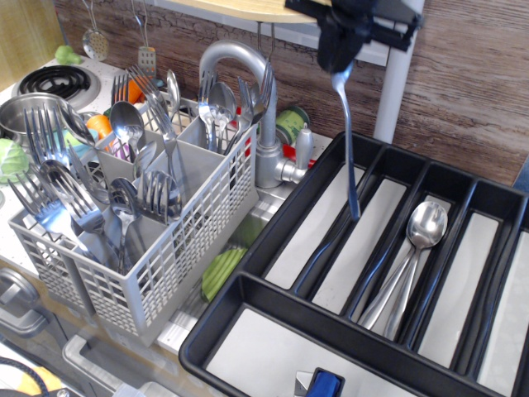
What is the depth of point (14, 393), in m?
0.252
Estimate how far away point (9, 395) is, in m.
0.251
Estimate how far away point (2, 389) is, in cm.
25.3
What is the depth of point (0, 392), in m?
0.252
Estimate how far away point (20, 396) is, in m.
0.251
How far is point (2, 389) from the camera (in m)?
0.253
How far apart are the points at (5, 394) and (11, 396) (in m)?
0.004
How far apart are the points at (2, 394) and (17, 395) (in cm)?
0.8
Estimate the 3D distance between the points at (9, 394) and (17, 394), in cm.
0.4
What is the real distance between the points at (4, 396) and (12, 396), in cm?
0.4
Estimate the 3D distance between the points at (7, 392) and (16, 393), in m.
0.005
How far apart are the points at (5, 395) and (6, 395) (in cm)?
0.0
